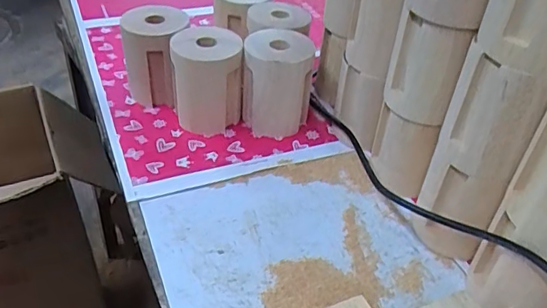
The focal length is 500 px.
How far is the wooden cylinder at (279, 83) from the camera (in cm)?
59.1
